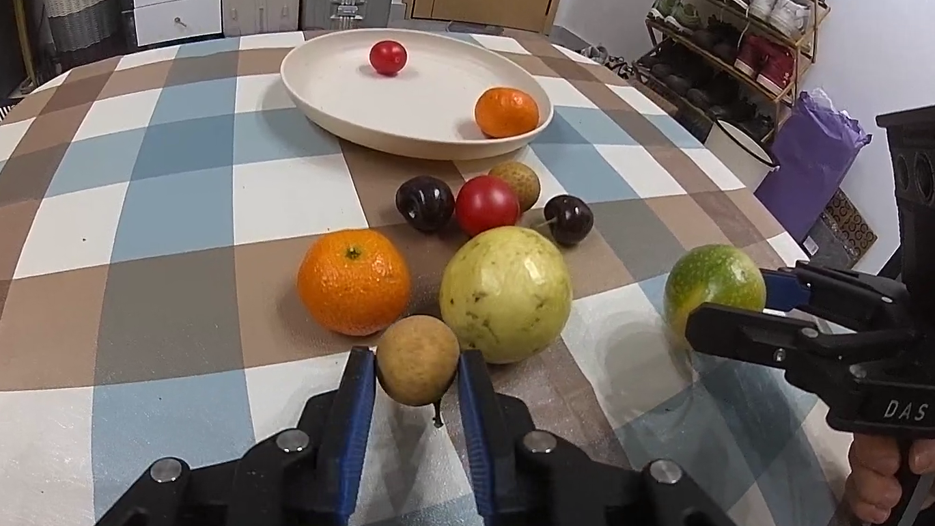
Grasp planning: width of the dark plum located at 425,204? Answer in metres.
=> Something like 0.034 metres.
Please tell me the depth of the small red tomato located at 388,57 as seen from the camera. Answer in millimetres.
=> Roughly 353 millimetres.
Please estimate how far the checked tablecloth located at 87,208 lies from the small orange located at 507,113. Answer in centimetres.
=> Roughly 29.8 centimetres.
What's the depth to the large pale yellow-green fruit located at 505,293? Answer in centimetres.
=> Approximately 15.3 centimetres.
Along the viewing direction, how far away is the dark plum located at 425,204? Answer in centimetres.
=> Somewhere near 22.5 centimetres.
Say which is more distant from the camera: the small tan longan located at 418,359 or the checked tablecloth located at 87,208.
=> The checked tablecloth.
